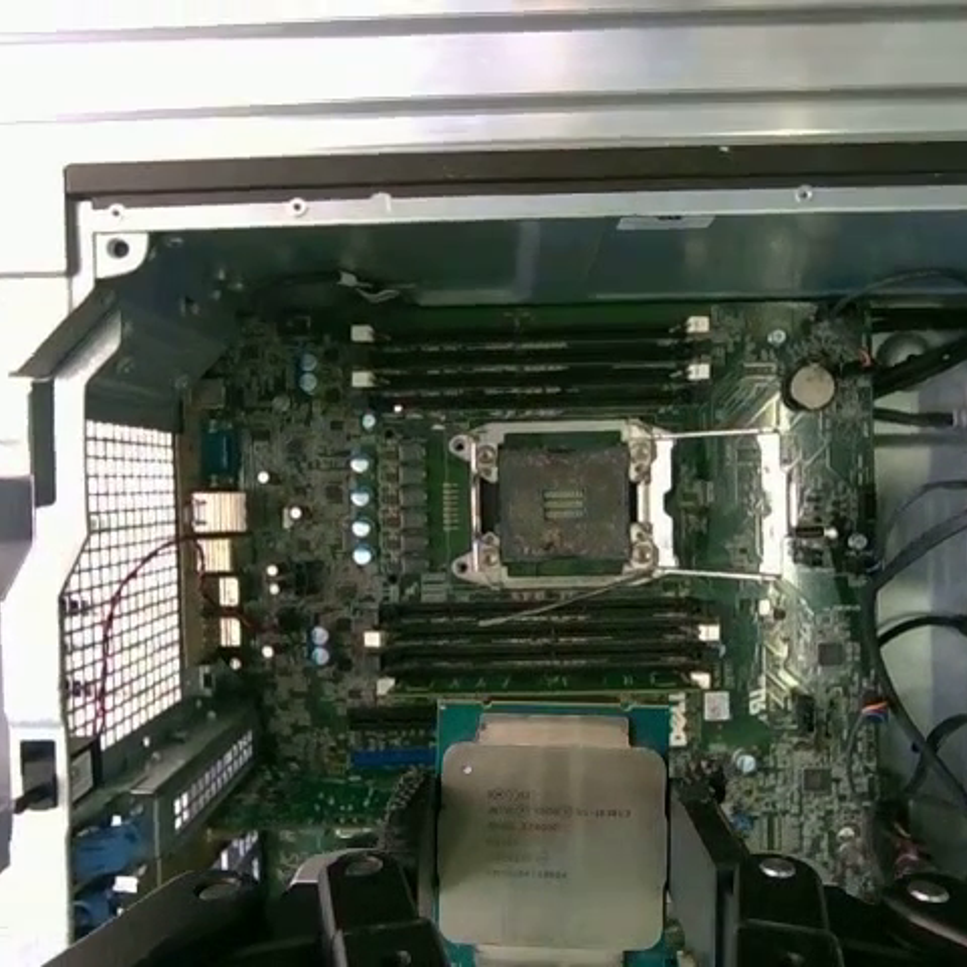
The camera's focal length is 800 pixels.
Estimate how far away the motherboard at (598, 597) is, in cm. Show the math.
True size ≈ 29.4 cm
Edge pixels: (204, 597), (853, 597)
Size in the image = 853 - 204 = 649 px
Depth = focal length × true size / size in the image = 800 × 29.4 / 649 = 36.2 cm
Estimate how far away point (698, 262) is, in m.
0.30
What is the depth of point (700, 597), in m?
0.37
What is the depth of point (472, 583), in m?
0.37
